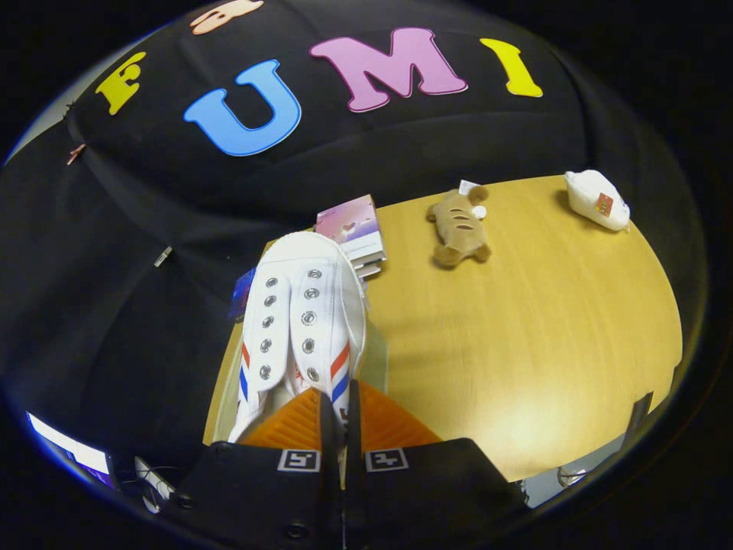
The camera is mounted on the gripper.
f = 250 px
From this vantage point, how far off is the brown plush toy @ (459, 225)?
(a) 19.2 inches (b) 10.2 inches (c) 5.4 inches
a
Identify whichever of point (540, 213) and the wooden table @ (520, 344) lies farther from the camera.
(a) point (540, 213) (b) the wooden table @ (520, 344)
a
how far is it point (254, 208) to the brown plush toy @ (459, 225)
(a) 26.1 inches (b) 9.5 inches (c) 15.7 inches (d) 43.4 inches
a
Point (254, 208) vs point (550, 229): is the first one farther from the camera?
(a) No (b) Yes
b
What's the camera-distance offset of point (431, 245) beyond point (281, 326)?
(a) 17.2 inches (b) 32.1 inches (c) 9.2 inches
a
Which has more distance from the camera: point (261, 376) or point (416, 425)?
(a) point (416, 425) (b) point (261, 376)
b
